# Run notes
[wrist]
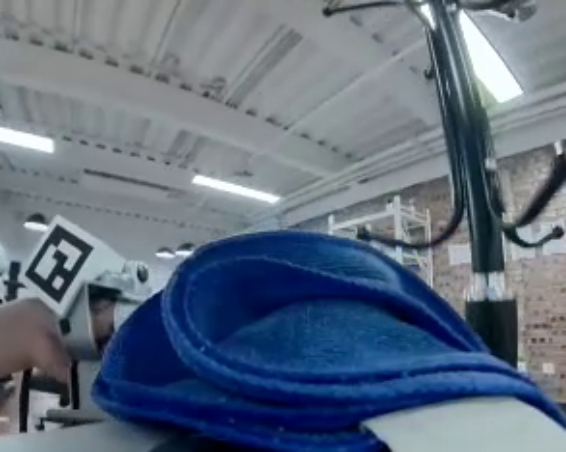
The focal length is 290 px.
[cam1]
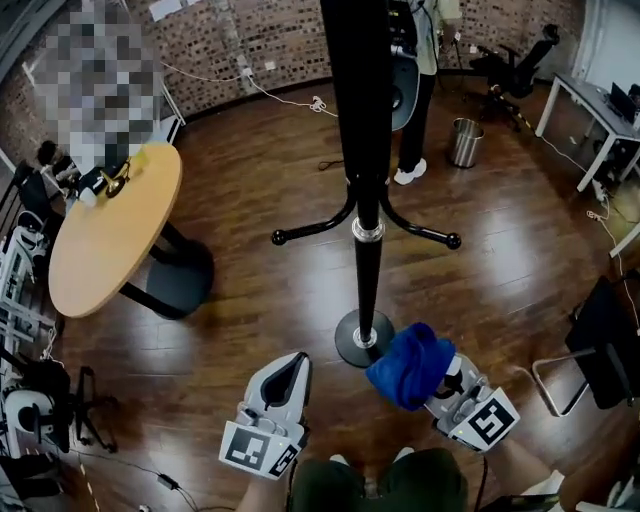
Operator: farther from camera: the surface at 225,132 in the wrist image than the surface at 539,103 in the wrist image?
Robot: Yep
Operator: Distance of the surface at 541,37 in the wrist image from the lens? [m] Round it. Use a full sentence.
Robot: In camera coordinates, the surface at 541,37 in the wrist image has a depth of 1.4 m.
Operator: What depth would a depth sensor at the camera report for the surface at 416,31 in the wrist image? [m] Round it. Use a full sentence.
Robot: Measured from the camera, the surface at 416,31 in the wrist image is 1.8 m away.
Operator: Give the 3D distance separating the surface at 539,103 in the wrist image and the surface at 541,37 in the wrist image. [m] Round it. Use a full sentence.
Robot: The 3D distance between the surface at 539,103 in the wrist image and the surface at 541,37 in the wrist image comes to 0.5 m.
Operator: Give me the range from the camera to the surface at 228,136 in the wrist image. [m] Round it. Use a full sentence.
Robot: As far as I can tell, the surface at 228,136 in the wrist image is 2.9 m from the camera.
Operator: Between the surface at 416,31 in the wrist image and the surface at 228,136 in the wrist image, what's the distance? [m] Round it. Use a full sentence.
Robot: The estimated distance from the surface at 228,136 in the wrist image to the surface at 416,31 in the wrist image is 1.9 m.
